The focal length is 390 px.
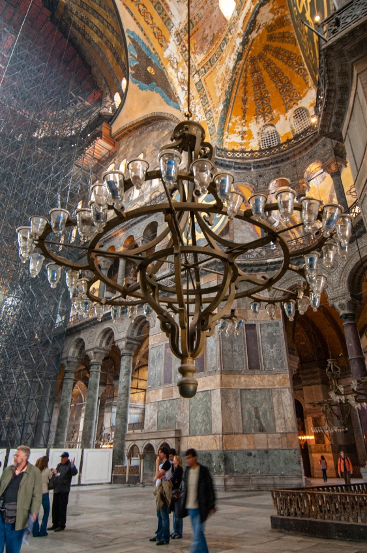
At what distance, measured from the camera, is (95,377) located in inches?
622

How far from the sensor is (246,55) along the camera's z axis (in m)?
12.3

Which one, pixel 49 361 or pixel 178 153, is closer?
pixel 178 153

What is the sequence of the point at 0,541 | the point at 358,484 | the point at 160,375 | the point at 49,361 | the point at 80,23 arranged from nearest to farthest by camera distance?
1. the point at 0,541
2. the point at 358,484
3. the point at 160,375
4. the point at 49,361
5. the point at 80,23

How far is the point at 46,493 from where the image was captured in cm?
493

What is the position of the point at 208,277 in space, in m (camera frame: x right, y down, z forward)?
(0.80, 0.04, 12.72)

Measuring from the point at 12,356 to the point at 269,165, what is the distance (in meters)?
12.1

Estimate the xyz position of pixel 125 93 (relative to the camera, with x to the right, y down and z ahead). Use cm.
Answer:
(-267, -839, 1795)

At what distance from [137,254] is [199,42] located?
12.4 m

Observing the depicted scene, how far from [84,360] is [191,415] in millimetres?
10841

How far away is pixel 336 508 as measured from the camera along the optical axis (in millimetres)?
4291

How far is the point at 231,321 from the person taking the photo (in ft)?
17.3

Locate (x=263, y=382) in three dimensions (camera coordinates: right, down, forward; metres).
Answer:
(2.22, 2.96, 10.93)

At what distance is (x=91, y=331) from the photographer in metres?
16.8

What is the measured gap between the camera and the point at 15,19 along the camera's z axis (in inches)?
821

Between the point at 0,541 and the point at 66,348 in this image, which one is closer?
the point at 0,541

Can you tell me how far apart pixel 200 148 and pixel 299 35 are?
5264mm

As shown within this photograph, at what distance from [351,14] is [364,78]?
867mm

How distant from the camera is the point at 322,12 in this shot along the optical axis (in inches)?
242

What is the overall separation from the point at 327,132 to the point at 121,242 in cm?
1119

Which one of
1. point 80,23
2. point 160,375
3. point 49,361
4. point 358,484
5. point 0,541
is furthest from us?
point 80,23

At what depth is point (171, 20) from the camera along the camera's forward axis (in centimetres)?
1402

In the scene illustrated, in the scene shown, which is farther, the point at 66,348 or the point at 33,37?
the point at 33,37
